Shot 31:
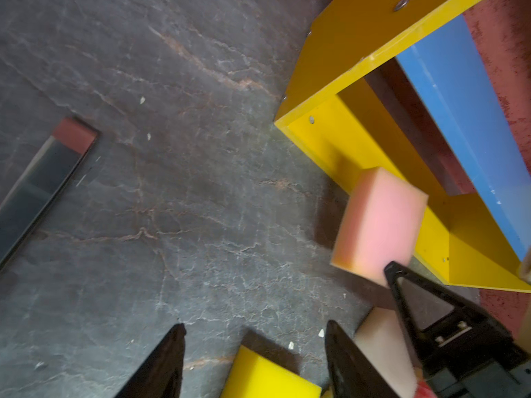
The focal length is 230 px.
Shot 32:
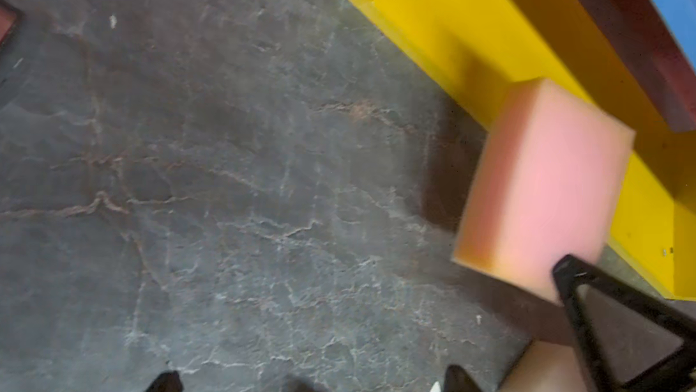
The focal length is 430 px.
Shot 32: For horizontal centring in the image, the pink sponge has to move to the left.
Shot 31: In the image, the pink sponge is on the right.
